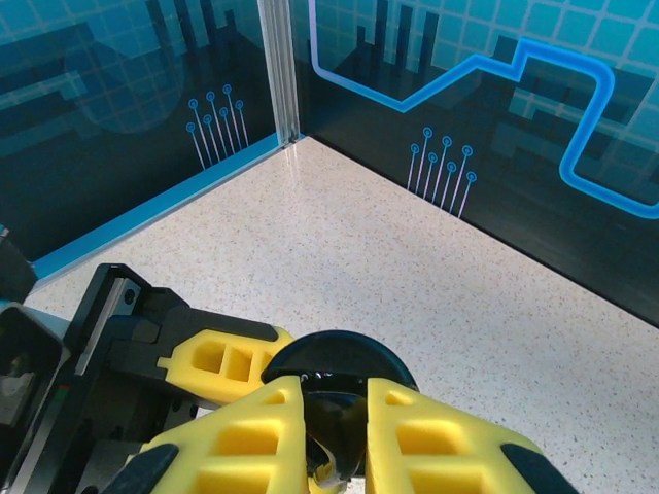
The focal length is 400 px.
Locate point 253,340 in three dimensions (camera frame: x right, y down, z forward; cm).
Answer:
(-2.7, 3.1, 13.9)

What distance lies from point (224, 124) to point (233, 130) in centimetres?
2.5

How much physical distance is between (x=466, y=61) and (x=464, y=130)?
98 mm

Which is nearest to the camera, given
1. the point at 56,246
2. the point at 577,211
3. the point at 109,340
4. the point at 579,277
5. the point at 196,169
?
the point at 109,340

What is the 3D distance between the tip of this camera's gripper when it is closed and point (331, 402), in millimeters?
3

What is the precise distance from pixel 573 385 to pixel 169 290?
20.06 inches

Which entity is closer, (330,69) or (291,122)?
(330,69)

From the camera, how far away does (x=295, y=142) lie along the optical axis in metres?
0.870

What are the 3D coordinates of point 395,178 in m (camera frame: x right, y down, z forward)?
(0.122, -0.137, 0.761)

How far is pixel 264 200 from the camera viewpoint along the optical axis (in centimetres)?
73.6

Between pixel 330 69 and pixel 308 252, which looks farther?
pixel 330 69

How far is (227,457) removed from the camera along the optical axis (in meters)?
0.060

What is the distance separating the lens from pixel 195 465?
58 millimetres

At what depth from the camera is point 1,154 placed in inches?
21.87

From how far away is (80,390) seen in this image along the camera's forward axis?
0.133 m

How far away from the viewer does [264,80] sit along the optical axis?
0.806m

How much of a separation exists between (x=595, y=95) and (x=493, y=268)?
0.267m

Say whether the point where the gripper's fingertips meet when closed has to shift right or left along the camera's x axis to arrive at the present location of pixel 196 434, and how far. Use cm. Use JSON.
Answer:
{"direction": "left", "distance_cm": 2.4}

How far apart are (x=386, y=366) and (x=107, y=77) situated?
0.666 meters

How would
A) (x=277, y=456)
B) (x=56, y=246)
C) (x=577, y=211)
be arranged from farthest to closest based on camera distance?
(x=56, y=246) > (x=577, y=211) > (x=277, y=456)

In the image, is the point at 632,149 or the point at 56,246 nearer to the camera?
the point at 632,149

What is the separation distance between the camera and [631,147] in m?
0.456

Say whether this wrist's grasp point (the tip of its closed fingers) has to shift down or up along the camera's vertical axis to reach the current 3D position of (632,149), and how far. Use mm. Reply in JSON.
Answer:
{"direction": "up", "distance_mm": 151}

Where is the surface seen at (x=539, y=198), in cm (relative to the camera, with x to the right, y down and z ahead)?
(29.7, -7.6, 57.1)

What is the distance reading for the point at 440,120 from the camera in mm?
622

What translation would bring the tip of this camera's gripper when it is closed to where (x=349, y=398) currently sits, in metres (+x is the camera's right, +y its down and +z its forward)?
(0.003, 0.000, 0.003)

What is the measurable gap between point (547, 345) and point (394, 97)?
0.439 m
